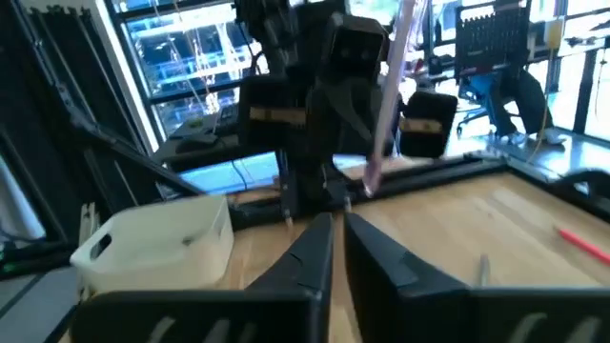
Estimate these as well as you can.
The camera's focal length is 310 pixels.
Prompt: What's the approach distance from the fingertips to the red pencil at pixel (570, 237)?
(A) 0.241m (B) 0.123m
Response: A

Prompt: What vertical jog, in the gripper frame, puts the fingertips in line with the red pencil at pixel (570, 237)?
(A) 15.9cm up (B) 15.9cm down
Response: B

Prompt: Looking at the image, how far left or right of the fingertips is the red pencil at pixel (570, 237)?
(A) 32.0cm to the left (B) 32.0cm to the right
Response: B

